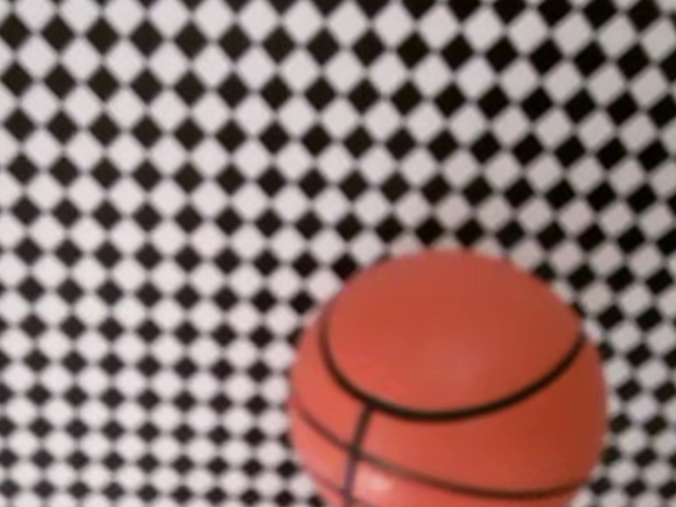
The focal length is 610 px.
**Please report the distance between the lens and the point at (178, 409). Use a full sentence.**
The point at (178, 409) is at a depth of 0.158 meters.

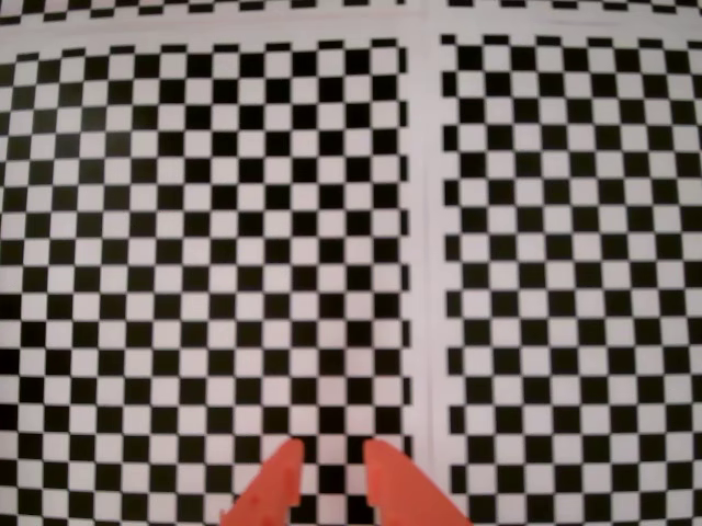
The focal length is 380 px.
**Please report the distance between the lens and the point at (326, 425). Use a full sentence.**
The point at (326, 425) is at a depth of 0.100 meters.

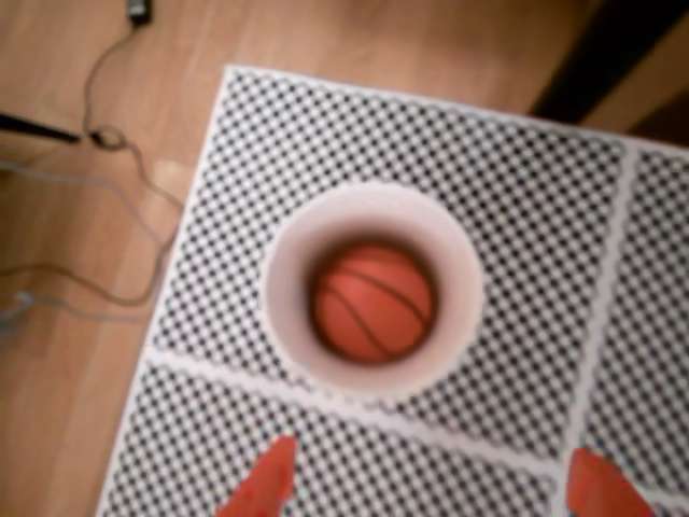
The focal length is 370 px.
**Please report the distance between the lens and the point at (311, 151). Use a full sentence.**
The point at (311, 151) is at a depth of 0.265 meters.

